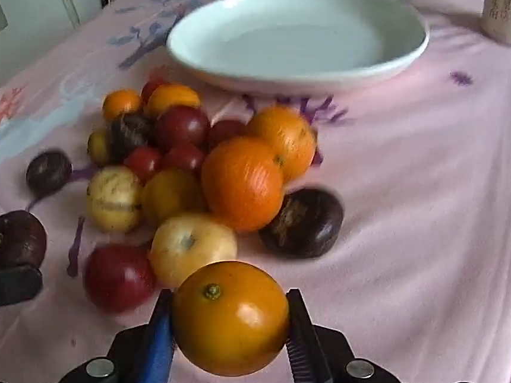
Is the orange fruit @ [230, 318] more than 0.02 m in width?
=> yes
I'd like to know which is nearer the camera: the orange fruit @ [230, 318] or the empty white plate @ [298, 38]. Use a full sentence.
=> Comparing the orange fruit @ [230, 318] with the empty white plate @ [298, 38], the nearer to the camera is the orange fruit.
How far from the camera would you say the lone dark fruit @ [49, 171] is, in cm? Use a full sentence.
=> The camera sees the lone dark fruit @ [49, 171] at a depth of 25 cm.
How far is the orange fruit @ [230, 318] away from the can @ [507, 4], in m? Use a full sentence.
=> The can @ [507, 4] lies at a distance from the orange fruit @ [230, 318] of about 0.44 m.
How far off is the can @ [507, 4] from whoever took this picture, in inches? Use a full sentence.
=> The depth of the can @ [507, 4] is 11 in.
